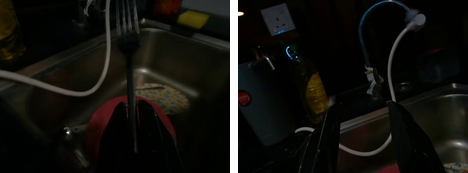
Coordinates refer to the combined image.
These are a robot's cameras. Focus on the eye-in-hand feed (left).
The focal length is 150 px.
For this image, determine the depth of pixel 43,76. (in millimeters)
280 millimeters
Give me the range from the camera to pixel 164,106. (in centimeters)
46.0 centimeters
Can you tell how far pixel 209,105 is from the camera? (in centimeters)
46.6 centimeters
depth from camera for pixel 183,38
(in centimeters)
46.8 centimeters
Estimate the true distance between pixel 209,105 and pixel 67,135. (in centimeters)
43.1 centimeters
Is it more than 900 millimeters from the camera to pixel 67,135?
no
